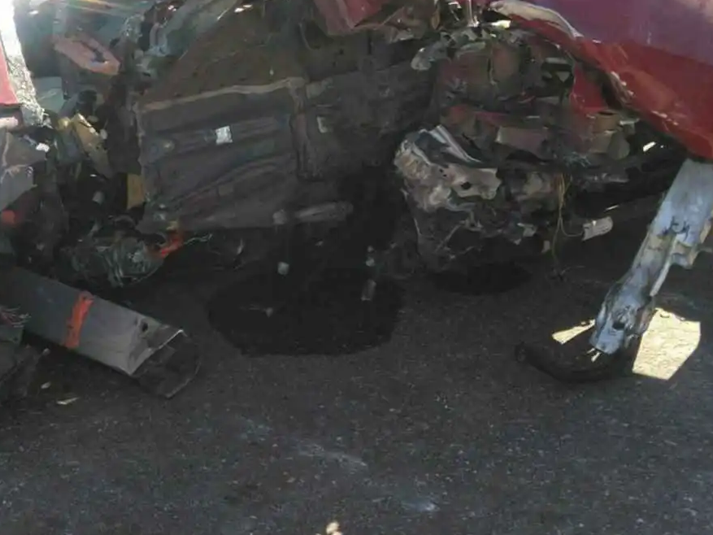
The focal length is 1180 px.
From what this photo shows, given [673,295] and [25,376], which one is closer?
[25,376]

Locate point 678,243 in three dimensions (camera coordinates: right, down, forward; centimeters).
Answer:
(86, -7, 334)

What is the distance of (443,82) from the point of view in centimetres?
353

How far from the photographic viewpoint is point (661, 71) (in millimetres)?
3014

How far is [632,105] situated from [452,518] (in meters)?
1.13

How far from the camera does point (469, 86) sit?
3.48 m

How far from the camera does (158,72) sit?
3268 mm

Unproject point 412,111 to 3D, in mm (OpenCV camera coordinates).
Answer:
(178, -502, 3821)

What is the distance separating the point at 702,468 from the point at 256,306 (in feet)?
4.75

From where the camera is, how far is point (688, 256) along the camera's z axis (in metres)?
3.37

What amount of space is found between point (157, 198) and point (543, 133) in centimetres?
113

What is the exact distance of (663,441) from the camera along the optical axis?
3.29 m

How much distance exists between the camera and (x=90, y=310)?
3361 mm

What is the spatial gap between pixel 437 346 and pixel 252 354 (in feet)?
1.86

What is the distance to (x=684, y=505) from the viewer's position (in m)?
3.05

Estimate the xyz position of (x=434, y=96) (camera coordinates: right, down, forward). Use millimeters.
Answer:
(234, -519, 3594)

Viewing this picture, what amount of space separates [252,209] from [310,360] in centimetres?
49

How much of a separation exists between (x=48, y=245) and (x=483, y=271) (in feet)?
4.98

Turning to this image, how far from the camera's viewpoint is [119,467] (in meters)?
3.15

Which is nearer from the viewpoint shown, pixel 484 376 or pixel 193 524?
pixel 193 524

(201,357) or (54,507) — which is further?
(201,357)
